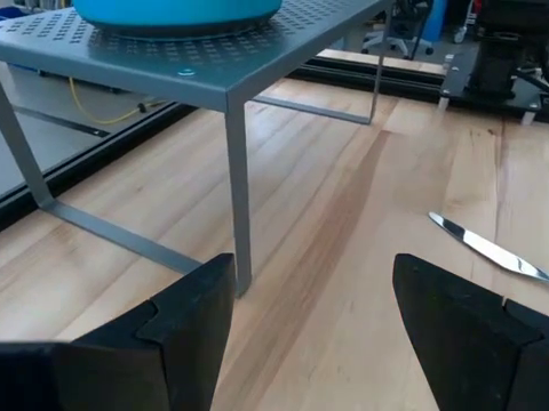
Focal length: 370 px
Tell me how far it is between point 212,339 and point 240,177.
[A] 8.0 cm
[B] 13.1 cm
[C] 21.6 cm
Answer: B
How far off is point 71,127 from whoever took this picture?
[A] 112.8 cm
[B] 231.4 cm
Answer: B
How far does point 142,204 lie from the point of view of this shot?
[A] 21.4 cm
[B] 34.8 cm
Answer: B
